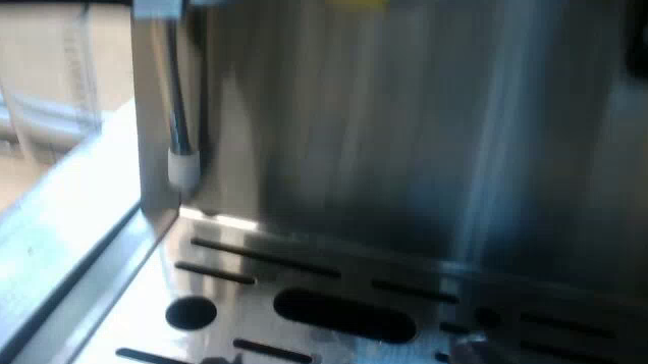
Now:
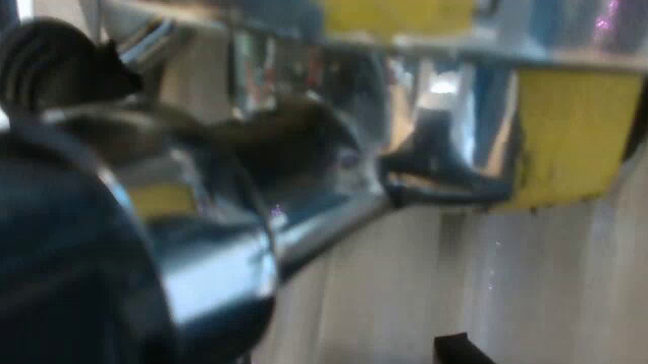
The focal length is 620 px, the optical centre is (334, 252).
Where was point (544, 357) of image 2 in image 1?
[485, 136]
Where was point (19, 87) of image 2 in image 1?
out of view
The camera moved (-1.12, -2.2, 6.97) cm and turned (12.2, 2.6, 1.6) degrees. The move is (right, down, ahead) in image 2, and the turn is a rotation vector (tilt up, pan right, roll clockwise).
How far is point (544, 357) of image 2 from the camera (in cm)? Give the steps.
Same point in image 1: (485, 136)
Lens distortion: small
With the camera's turn undone = (485, 136) rotated by (-12.2, -2.6, -1.6) degrees = (452, 266)
Disparity in x = 452 - 544 = -92 px
Pixels from centre = 452 - 334 = 118 px
Depth = (focal length * move right - pixels from centre * move ahead) / disparity = (620 * (-1.12) - 118 * 6.97) / (-92) = (-694.4 - 822.46) / (-92) = -1516.86 / (-92) = 16.5 cm
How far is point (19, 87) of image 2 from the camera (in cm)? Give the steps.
Same point in image 1: out of view, so can't triangulate
Depth by eye ≈ 14.4 cm
